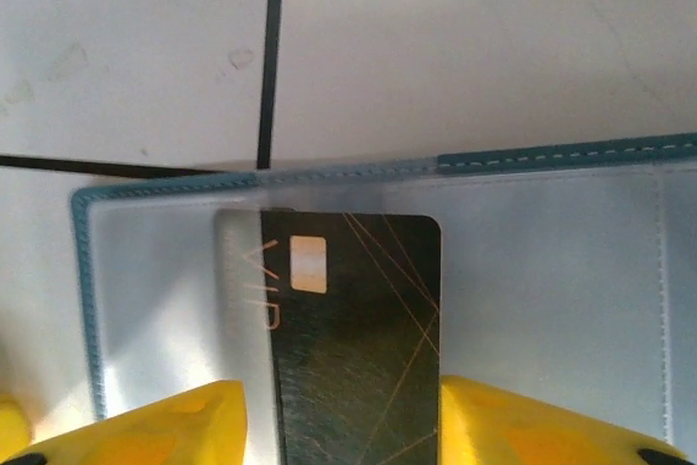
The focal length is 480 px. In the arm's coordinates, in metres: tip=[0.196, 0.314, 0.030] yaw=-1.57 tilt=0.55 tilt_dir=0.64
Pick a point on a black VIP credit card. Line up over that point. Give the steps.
Black VIP credit card: at (353, 280)
Where the gripper would land: (355, 382)
Error right in the image ~ 0.000 m
Error up in the image ~ 0.022 m
Image right, in the arm's axes = (cos(yaw), sin(yaw)) = (cos(-1.57), sin(-1.57)) = (0.001, -1.000)
Image up, in the arm's axes = (-sin(yaw), cos(yaw)) = (1.000, 0.001)
Move = error right * image right + error up * image up = 0.000 * (0.001, -1.000) + 0.022 * (1.000, 0.001) = (0.022, 0.000) m
Goal = tip + move = (0.196, 0.314) + (0.022, 0.000) = (0.218, 0.314) m
Length of the move = sqrt(0.022**2 + 0.000**2) = 0.022 m
Lined up before the move (within 0.02 m)? 0.022 >= 0.02, so no
